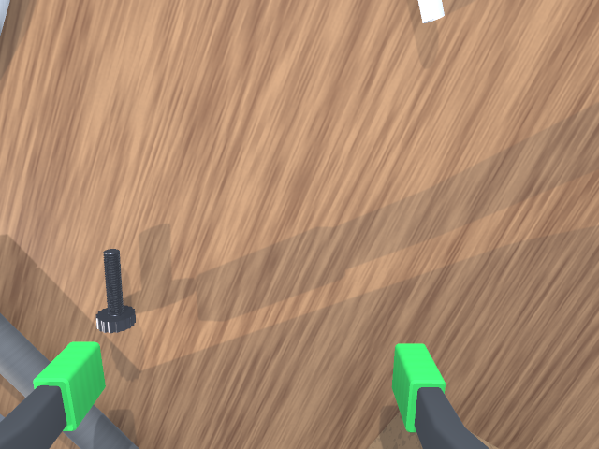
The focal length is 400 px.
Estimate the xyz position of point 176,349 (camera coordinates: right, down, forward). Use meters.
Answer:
(-0.035, 0.036, 0.116)

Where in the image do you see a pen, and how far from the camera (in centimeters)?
(21, 374), 10.8 centimeters

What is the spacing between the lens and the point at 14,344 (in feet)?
0.356

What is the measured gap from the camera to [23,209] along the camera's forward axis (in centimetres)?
10.5

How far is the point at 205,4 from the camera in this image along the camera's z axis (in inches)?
3.60

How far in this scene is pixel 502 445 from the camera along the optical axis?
123 millimetres

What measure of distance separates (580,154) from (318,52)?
0.069 m

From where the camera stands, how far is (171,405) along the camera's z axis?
12.1 cm

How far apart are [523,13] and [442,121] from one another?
0.028 metres

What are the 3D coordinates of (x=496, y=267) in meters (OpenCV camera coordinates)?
(0.053, 0.012, 0.108)

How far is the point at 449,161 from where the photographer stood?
0.100 meters

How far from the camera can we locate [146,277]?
0.110m

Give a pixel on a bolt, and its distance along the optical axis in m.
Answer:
(116, 310), 0.106 m

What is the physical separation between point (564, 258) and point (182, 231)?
10.1 cm

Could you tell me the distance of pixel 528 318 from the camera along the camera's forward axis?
0.112 m

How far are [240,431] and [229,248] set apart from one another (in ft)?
0.194
